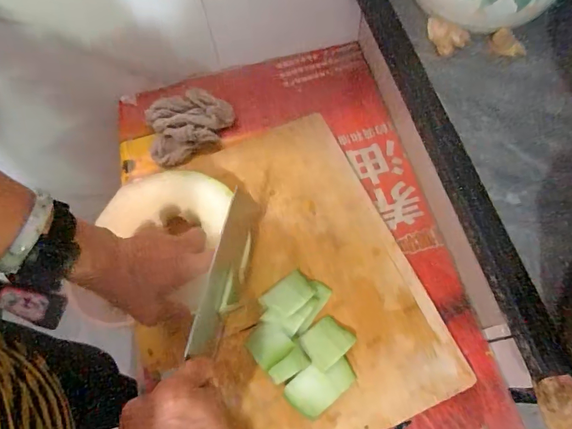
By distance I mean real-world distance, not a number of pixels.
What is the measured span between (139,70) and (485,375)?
2.070 ft

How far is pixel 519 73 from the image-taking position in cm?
44.1

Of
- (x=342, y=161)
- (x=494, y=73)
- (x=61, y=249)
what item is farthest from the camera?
(x=342, y=161)

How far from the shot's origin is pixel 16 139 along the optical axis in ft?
2.207

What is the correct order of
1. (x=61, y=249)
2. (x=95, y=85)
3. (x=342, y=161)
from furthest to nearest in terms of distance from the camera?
(x=95, y=85)
(x=342, y=161)
(x=61, y=249)

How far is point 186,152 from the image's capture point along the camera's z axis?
1.876 feet

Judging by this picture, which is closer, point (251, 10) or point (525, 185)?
point (525, 185)

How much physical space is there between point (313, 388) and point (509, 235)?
0.258 m

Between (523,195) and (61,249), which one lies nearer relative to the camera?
(61,249)

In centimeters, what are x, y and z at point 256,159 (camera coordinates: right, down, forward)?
(-4.1, -7.5, 54.4)

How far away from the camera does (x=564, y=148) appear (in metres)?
0.402

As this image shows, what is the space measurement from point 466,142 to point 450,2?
0.525 ft

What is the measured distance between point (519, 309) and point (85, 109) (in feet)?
2.228

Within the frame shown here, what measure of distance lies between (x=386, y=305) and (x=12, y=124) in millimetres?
645

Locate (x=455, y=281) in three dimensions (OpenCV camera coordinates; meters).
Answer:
(0.213, 0.084, 0.495)

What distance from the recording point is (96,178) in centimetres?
80.9

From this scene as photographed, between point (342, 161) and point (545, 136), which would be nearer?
point (545, 136)

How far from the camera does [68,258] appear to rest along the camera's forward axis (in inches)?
13.35

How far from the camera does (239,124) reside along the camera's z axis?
60.4 cm

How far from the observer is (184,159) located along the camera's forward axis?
1.888ft

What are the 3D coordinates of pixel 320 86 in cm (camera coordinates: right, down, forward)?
(5.5, -20.4, 62.8)

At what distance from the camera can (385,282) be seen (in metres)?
0.480

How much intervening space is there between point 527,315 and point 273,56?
0.508m
